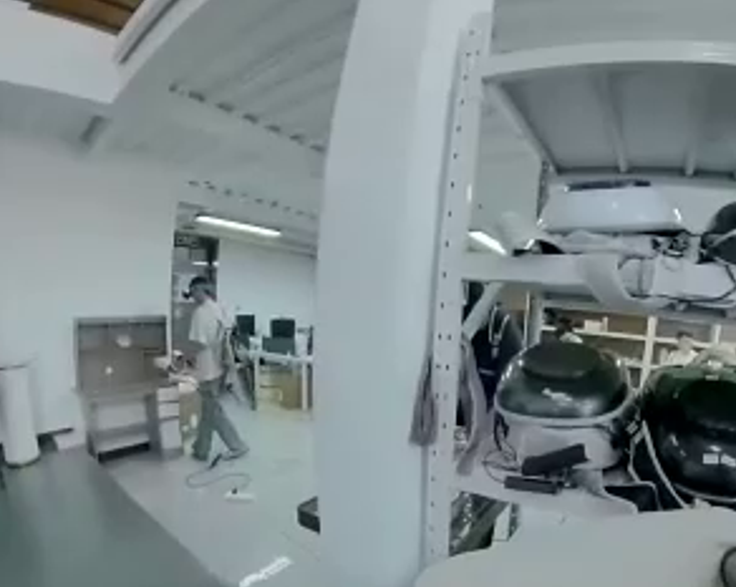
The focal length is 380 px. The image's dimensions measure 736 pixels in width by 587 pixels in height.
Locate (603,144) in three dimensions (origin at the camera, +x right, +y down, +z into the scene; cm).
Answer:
(59.7, -44.9, 93.2)

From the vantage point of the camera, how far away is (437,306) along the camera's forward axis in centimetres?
74.2

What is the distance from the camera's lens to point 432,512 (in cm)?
70.7

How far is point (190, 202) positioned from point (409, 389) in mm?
4530

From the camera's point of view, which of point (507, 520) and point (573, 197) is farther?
point (507, 520)

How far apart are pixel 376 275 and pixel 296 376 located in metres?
4.739

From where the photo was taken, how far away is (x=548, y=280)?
60.1cm

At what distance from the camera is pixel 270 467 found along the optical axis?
10.530 feet

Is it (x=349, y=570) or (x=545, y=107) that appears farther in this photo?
(x=545, y=107)

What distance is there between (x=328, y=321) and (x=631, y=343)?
15.285 feet

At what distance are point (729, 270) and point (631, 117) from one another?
0.525 metres

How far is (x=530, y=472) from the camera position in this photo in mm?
548

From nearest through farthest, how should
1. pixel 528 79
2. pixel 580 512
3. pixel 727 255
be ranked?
pixel 727 255, pixel 580 512, pixel 528 79

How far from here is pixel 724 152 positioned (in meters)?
0.732

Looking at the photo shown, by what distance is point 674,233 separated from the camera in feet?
1.903

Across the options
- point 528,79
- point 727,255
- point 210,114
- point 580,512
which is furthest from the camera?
point 210,114

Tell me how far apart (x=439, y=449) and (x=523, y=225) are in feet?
1.480

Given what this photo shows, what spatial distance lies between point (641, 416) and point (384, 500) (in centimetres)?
53.8

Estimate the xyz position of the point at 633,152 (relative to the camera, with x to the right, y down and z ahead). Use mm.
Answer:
(692, -449, 920)

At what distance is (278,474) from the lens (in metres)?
3.049

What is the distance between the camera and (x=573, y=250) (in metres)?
0.604

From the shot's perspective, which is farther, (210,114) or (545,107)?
(210,114)

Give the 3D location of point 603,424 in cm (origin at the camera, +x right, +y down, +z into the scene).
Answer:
(42.4, 22.6, 57.5)
